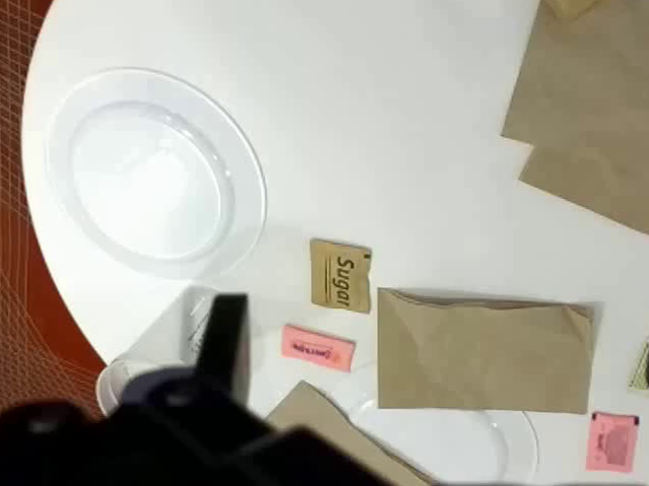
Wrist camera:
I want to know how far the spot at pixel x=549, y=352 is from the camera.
Maybe 57.7cm.
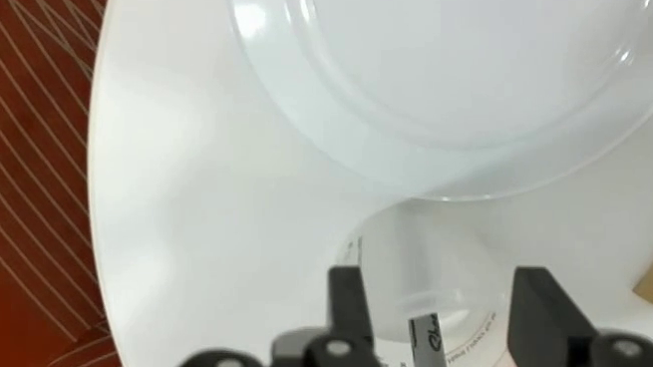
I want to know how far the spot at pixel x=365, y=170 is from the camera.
Maybe 31.0cm.
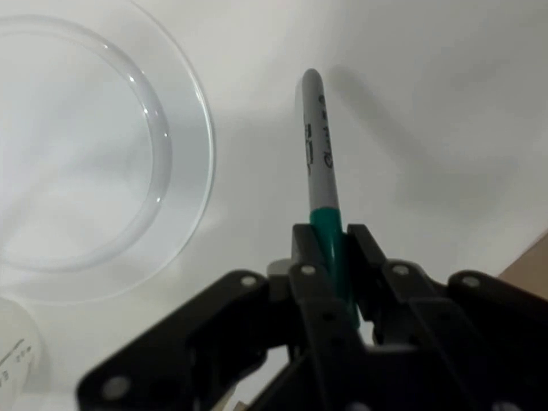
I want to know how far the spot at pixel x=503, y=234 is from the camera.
Maybe 26.8cm.
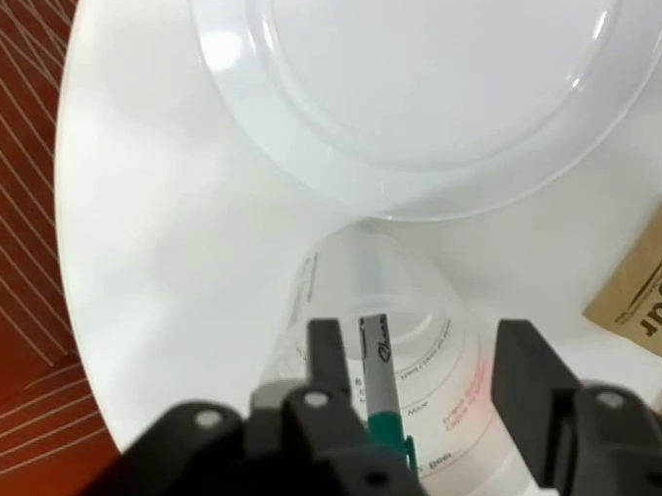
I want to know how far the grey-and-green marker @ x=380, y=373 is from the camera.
Maybe 27.6cm.
